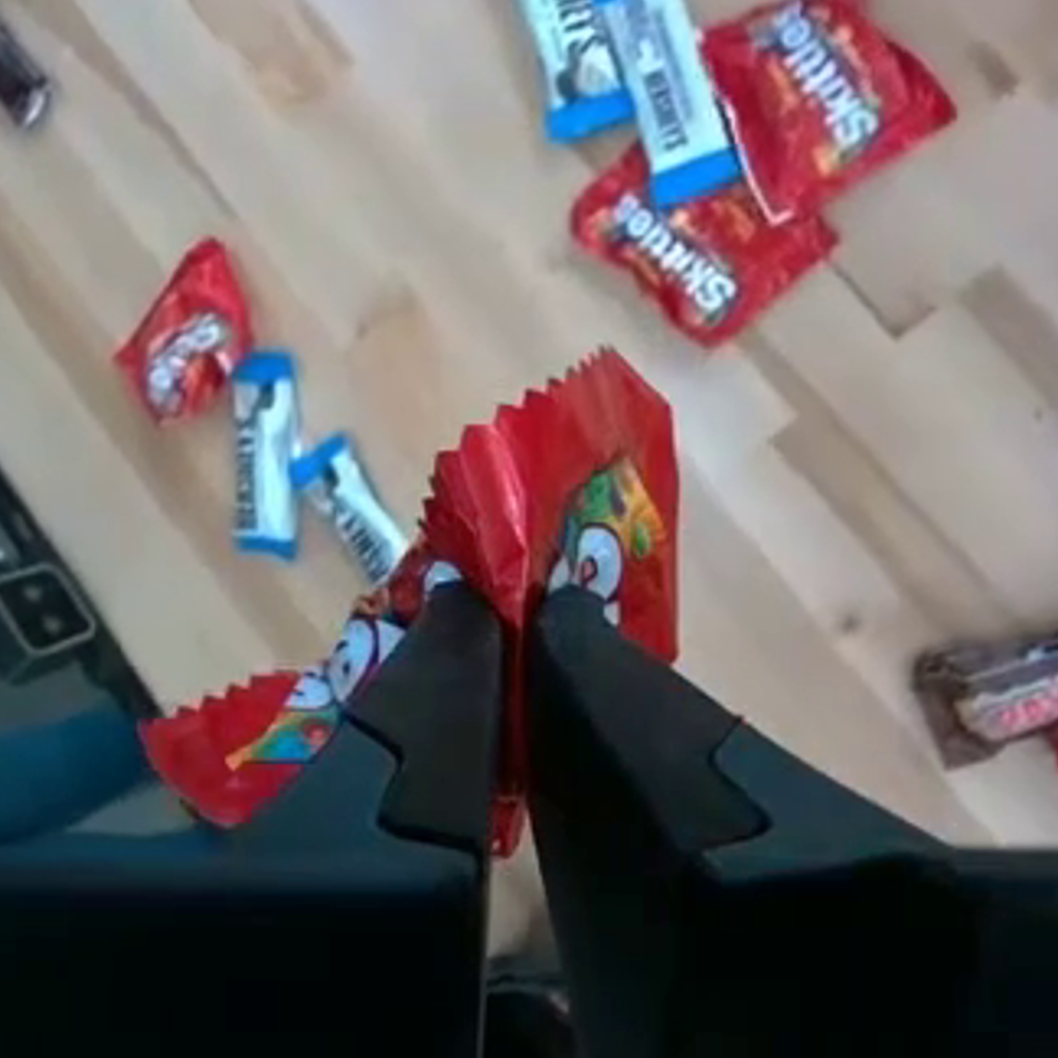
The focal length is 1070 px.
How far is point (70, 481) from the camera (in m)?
0.532
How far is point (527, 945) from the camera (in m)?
0.455
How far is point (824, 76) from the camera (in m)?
0.375
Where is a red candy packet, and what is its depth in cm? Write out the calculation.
Location: (191, 341)
Edge pixels: (148, 403), (235, 276)
Size in the image = √((235 − 148)² + (403 − 276)²) = 154 px
Physical size ≈ 7.0 cm
Depth = focal length × physical size ÷ size in the image = 1070 × 7.0 ÷ 154 = 48.6 cm
